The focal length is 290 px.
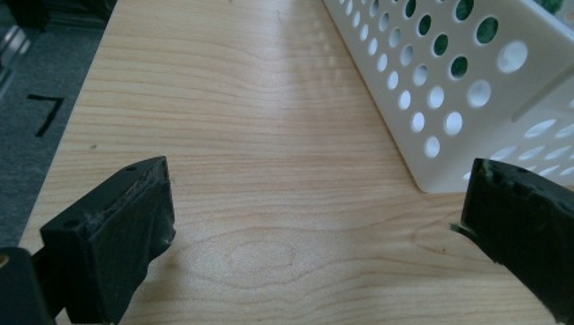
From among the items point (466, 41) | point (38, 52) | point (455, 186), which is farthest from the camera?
point (38, 52)

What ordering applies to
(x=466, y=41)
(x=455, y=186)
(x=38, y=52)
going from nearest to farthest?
(x=466, y=41) → (x=455, y=186) → (x=38, y=52)

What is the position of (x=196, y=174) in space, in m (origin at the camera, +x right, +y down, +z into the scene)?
(-0.038, 0.005, 0.124)

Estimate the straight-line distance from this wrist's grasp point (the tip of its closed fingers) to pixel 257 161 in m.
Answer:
0.032

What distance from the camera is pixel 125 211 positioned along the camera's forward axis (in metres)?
0.065

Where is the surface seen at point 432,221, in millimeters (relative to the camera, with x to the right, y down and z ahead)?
(67, 27, 135)

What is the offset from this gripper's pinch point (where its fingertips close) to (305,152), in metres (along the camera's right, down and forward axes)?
(-0.001, -0.013, 0.030)

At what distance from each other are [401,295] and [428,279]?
0.015 meters

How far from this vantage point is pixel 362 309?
4.16 inches

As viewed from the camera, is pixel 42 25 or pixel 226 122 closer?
pixel 226 122

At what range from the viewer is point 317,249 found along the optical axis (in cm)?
11.6

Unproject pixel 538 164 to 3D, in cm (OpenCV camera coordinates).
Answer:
(10.9, 0.1, 12.6)

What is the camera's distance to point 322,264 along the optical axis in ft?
0.369

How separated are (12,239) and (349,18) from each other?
84.8 centimetres

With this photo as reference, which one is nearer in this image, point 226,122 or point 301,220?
point 301,220

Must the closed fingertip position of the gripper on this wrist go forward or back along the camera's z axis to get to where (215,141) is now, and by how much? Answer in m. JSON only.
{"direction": "forward", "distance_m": 0.022}

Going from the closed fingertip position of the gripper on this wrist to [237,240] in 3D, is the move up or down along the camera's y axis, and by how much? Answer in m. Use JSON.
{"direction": "down", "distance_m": 0.022}

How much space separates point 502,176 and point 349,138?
0.084m

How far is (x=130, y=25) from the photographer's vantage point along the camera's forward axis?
0.565 ft

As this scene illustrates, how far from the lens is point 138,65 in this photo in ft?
0.506

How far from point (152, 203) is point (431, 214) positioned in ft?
0.394

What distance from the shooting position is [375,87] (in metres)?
0.170

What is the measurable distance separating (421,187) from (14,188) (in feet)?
3.088

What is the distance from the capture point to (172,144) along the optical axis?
130 mm

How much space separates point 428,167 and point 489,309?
0.061m

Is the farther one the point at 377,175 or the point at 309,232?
the point at 377,175

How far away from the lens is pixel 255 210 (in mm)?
120
